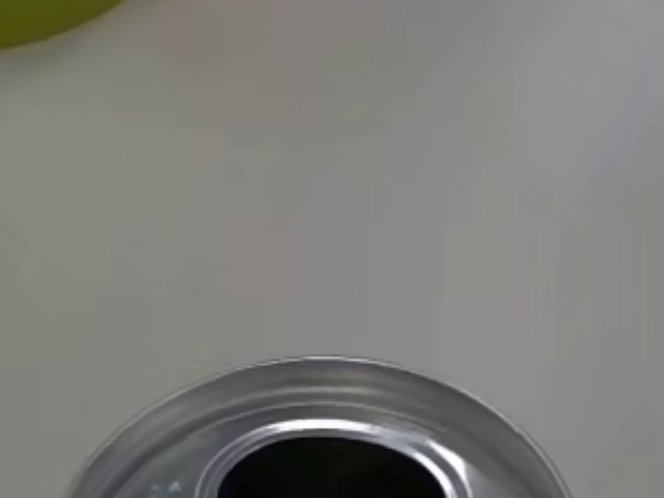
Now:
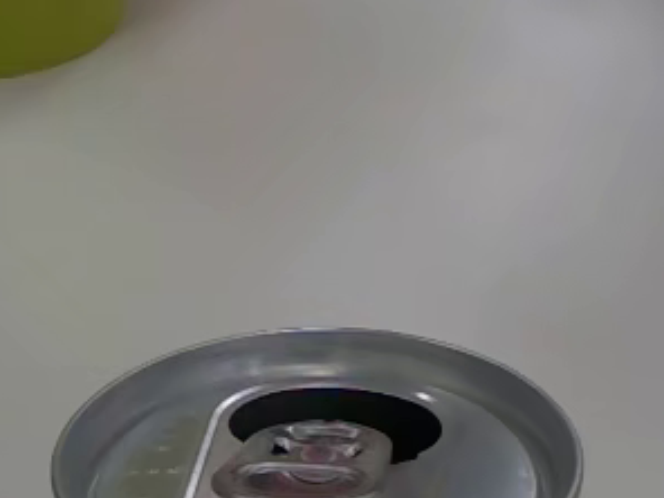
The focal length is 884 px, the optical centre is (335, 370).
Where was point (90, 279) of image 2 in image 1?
[104, 213]
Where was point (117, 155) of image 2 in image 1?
[132, 99]
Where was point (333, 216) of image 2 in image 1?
[359, 126]
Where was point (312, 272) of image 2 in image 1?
[339, 180]
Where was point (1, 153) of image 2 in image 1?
[14, 112]
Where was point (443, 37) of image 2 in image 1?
out of view
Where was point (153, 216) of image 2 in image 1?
[169, 149]
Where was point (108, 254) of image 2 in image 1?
[123, 189]
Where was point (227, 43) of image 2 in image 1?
out of view
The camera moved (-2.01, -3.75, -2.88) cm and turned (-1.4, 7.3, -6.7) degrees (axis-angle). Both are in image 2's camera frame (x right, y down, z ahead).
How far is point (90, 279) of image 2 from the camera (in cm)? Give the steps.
In image 1: (104, 213)
Lens distortion: small
With the camera's turn undone = (104, 213) rotated by (1.4, -7.3, 6.7) degrees = (0, 150)
Parallax in y = 150 - 279 = -129 px
Pixels from centre = 150 - 370 = -220 px
Depth = (focal length · move down - pixels from centre · move ahead) / parallax = (884 · (-3.75) - (-220) · (-2.88)) / (-129) = (-3315 - 633.6) / (-129) = -3948.6 / (-129) = 30.6 cm
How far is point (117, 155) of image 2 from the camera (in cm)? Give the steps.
In image 1: (132, 99)
Lens distortion: small
With the camera's turn undone = (132, 99) rotated by (1.4, -7.3, 6.7) degrees = (44, 35)
Parallax in y = 35 - 155 = -120 px
Pixels from centre = 35 - 370 = -335 px
Depth = (focal length · move down - pixels from centre · move ahead) / parallax = (884 · (-3.75) - (-335) · (-2.88)) / (-120) = (-3315 - 964.8) / (-120) = -4279.8 / (-120) = 35.7 cm
